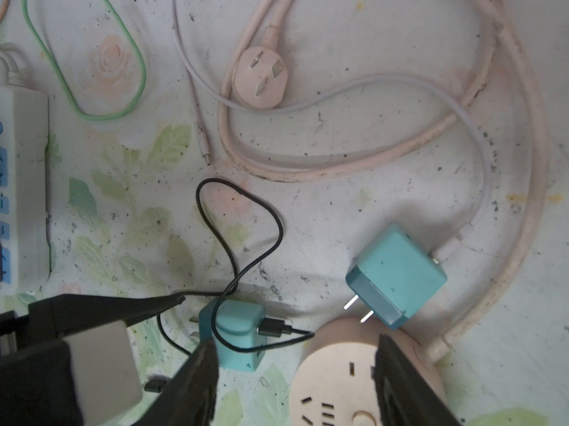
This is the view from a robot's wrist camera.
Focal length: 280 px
The side-to-side move that centers the gripper on the plug at pixel (394, 276) is 0.059 metres to the right.
